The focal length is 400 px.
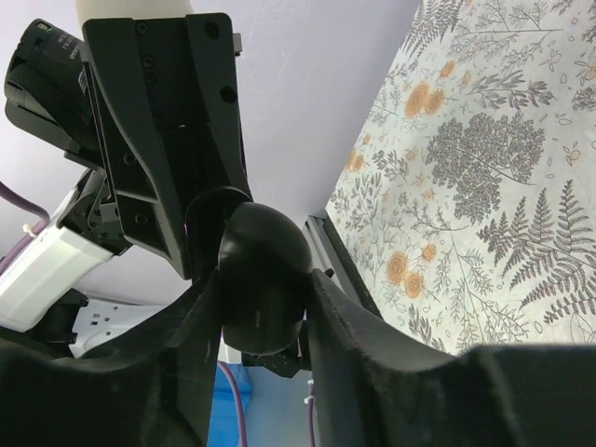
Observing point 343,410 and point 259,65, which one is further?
point 259,65

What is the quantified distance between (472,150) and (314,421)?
16.03 inches

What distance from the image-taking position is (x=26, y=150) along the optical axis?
2.042 feet

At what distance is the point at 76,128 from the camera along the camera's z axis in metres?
0.256

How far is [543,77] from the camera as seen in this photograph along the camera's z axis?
35.7 cm

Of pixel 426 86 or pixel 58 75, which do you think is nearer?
pixel 58 75

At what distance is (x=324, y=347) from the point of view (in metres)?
0.103

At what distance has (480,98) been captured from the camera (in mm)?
422

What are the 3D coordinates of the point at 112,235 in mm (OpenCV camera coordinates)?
(-151, 9, 314)

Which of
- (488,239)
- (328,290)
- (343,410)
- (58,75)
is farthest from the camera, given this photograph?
(488,239)

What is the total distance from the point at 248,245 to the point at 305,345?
0.388m

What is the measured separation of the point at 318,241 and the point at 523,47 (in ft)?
1.375

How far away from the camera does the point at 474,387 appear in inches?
1.45

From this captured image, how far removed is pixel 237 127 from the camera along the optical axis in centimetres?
17.8

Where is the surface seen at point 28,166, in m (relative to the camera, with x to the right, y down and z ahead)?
(-0.451, -0.096, 0.636)

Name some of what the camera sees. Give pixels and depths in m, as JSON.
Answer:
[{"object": "case", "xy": [264, 270], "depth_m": 0.117}]

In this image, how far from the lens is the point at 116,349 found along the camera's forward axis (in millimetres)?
72

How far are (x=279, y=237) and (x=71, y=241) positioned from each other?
27.5 cm
